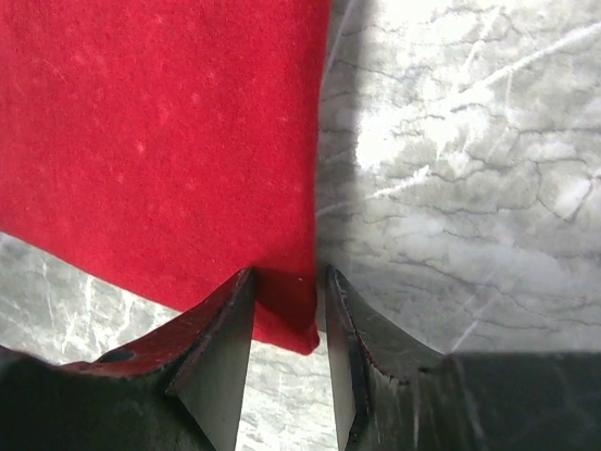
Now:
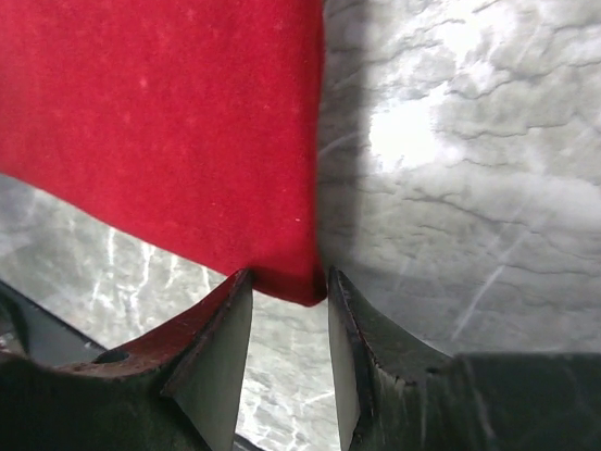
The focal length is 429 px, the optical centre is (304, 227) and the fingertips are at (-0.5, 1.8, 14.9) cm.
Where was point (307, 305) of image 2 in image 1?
[297, 352]
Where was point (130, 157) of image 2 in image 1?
[123, 214]
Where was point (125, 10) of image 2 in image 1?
[124, 81]
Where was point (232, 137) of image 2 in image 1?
[233, 206]
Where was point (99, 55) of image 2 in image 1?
[92, 119]
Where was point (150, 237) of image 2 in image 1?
[142, 290]
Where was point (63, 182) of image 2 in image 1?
[44, 232]
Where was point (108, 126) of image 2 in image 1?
[99, 184]
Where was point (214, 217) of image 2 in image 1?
[214, 272]
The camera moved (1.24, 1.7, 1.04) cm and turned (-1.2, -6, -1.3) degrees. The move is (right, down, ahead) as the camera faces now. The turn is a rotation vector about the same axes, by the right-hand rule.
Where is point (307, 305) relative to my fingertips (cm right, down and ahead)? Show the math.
Match in image 1: (297, 352)
Lens distortion: small
With the camera's turn undone = (297, 352) rotated by (1.2, 6, 1.3) degrees = (339, 343)
Disparity in y = 343 − 305 = 38 px
Pixels from centre = 343 − 227 = 116 px
Depth = (focal length × move down − pixels from centre × move ahead) ÷ disparity = (429 × 1.7 − 116 × 1.04) ÷ 38 = (729.3 − 120.64) ÷ 38 = 608.66 ÷ 38 = 16.0 cm
Right of the camera = (x − centre x) × depth ÷ focal length = (307 − 304) × 16.0 ÷ 429 = 0.1 cm
Down from the camera = (y − centre y) × depth ÷ focal length = (305 − 227) × 16.0 ÷ 429 = 2.9 cm
Offset = (right, down, depth) − fingertips = (0.1, 2.9, 16.0) − (-0.5, 1.8, 14.9) = (0.6, 1.1, 1.1) cm
Between the fingers? maybe
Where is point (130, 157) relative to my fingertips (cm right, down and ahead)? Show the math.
Match in image 1: (123, 214)
Lens distortion: small
With the camera's turn undone = (123, 214) rotated by (1.2, 6, 1.3) degrees = (174, 202)
Disparity in y = 202 − 157 = 45 px
Pixels from centre = 202 − 227 = -25 px
Depth = (focal length × move down − pixels from centre × move ahead) ÷ disparity = (429 × 1.7 − (-25) × 1.04) ÷ 45 = (729.3 − (-26)) ÷ 45 = 755.3 ÷ 45 = 16.8 cm
Right of the camera = (x − centre x) × depth ÷ focal length = (130 − 304) × 16.8 ÷ 429 = -6.8 cm
Down from the camera = (y − centre y) × depth ÷ focal length = (157 − 227) × 16.8 ÷ 429 = -2.7 cm
Offset = (right, down, depth) − fingertips = (-6.8, -2.7, 16.8) − (-0.5, 1.8, 14.9) = (-6.3, -4.5, 1.9) cm
Between the fingers? no
